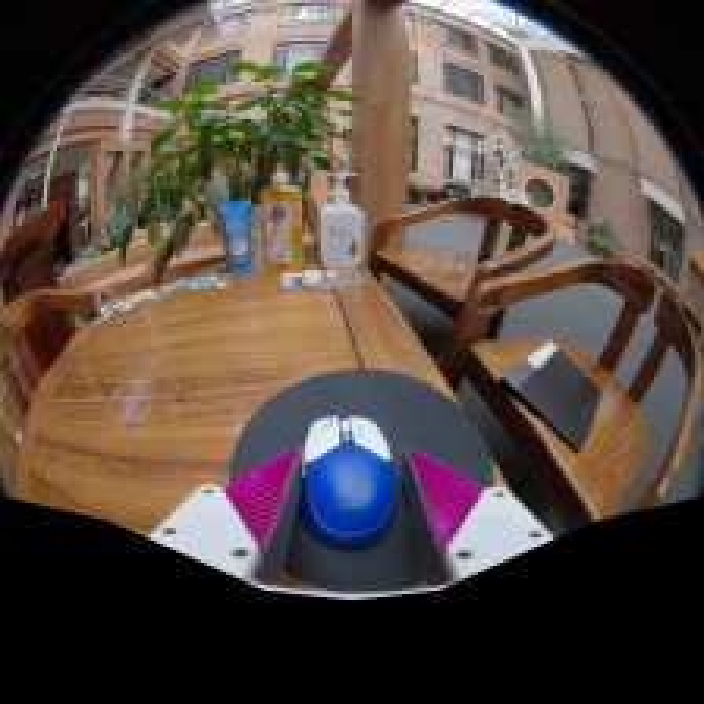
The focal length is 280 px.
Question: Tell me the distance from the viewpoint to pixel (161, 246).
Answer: Roughly 819 millimeters

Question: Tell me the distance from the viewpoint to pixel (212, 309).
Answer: Roughly 408 millimeters

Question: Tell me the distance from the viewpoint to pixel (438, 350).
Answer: Roughly 1383 millimeters

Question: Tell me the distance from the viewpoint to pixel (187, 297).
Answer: Roughly 454 millimeters

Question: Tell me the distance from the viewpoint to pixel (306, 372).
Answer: Roughly 292 millimeters

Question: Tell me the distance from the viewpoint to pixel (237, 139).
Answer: Roughly 670 millimeters

